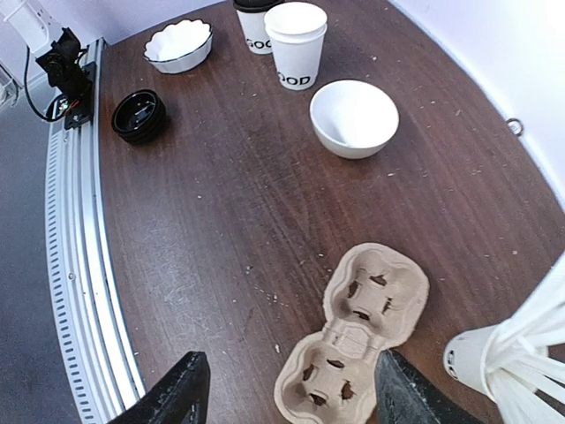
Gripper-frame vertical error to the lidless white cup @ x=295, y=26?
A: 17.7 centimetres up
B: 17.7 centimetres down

A

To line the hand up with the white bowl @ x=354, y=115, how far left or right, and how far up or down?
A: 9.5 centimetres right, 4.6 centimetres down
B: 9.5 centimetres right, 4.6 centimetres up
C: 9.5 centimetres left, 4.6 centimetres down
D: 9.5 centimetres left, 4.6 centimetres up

B

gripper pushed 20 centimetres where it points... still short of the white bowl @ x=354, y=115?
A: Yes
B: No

A

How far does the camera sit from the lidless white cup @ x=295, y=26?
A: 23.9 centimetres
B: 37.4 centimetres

B

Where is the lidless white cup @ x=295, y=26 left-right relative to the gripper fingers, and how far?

0.9 centimetres right

